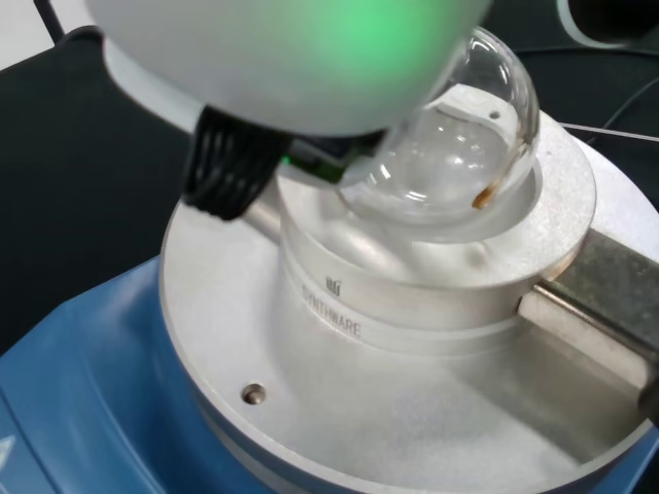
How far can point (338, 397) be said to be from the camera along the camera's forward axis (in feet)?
0.473

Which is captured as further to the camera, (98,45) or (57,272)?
(98,45)

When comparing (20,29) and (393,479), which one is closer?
(393,479)

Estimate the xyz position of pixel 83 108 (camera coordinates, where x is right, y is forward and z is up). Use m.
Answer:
(-0.142, 0.364, 0.080)

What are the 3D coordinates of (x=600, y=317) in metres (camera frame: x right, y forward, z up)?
(0.056, 0.133, -0.015)

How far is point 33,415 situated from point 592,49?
0.392 m

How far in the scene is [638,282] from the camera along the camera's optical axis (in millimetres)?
138

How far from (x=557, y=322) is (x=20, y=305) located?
22.6 cm

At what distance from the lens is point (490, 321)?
0.473 ft

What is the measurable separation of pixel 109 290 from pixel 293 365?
0.082 metres

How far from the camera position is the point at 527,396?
0.475 feet

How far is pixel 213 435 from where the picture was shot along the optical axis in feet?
0.555

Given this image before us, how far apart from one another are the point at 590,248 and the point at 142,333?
129 millimetres

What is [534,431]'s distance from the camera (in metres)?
0.140

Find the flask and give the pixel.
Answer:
(452, 143)

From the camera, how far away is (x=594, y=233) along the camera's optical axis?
14.8 cm

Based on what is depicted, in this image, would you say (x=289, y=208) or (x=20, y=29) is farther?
(x=20, y=29)

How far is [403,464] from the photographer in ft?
0.439
